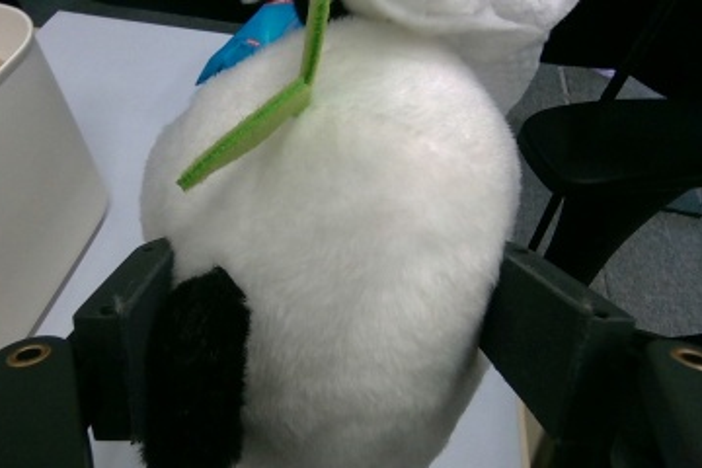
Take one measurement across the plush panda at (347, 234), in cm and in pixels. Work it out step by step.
Physical span ≈ 7.7 cm
Opposite edges: (145, 234), (507, 234)
Apparent span = 507 - 145 = 362 px
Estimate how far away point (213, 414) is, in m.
0.071
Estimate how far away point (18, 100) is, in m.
0.217
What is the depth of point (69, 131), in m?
0.263
